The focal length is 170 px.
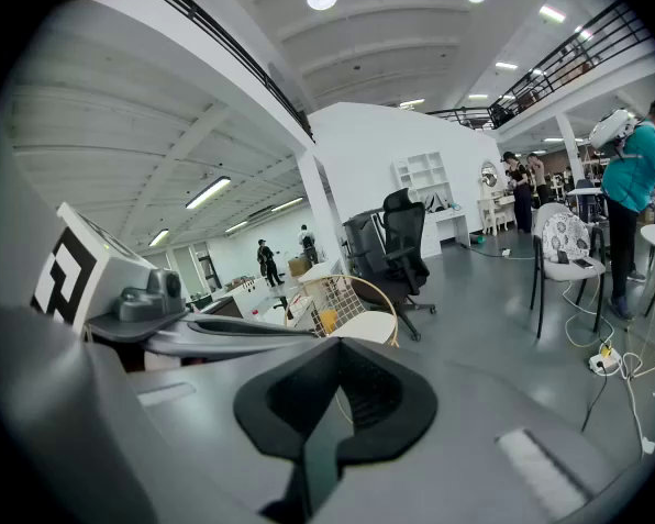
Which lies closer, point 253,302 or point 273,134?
point 273,134

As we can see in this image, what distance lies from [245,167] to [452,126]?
168.15 inches

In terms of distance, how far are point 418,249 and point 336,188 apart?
8.473 ft

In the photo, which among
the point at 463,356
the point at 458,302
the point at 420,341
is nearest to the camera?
the point at 463,356

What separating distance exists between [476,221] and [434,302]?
8.442ft

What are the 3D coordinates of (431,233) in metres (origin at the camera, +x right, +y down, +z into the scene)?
(1.735, -0.477, 2.454)

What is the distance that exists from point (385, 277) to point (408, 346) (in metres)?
0.590

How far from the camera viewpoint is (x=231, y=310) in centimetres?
260.7

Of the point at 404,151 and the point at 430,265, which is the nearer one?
the point at 430,265

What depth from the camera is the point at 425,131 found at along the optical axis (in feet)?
8.113

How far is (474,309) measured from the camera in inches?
42.85

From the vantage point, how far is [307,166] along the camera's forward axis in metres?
2.523

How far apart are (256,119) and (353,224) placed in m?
1.683

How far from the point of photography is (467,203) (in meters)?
2.550

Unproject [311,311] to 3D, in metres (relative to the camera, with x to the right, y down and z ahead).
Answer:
(-0.139, 0.422, 1.391)

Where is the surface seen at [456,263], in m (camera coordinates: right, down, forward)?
(1.839, 0.025, 1.981)

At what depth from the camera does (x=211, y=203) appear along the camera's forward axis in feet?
12.151

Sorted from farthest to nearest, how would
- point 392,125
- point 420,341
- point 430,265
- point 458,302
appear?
1. point 392,125
2. point 430,265
3. point 458,302
4. point 420,341

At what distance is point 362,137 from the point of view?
2.873m

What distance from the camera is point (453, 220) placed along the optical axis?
269.6 centimetres

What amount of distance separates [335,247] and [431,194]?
1.903 m

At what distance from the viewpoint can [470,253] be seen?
2.067 meters

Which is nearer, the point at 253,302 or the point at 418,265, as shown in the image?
the point at 418,265
